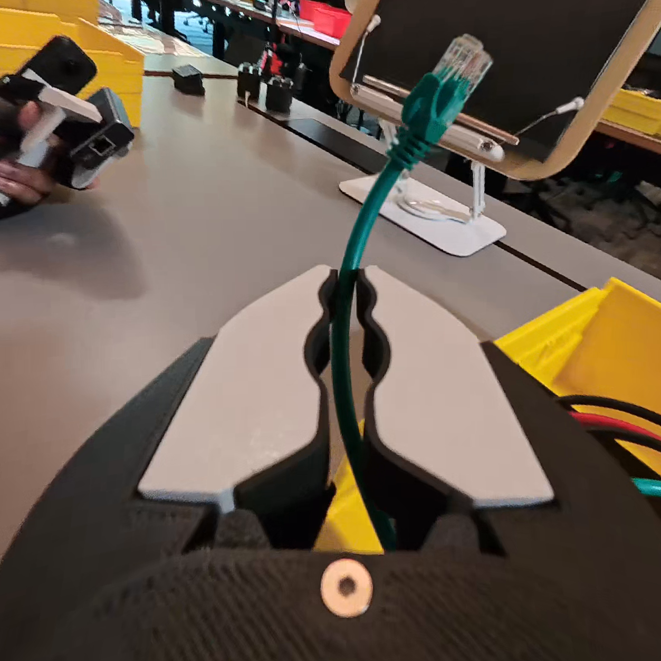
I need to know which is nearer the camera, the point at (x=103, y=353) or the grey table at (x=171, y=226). the point at (x=103, y=353)
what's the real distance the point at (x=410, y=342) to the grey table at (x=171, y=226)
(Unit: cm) 41.5 cm
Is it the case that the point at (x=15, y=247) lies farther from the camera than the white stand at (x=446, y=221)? nope
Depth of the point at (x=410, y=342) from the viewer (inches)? 3.8 in
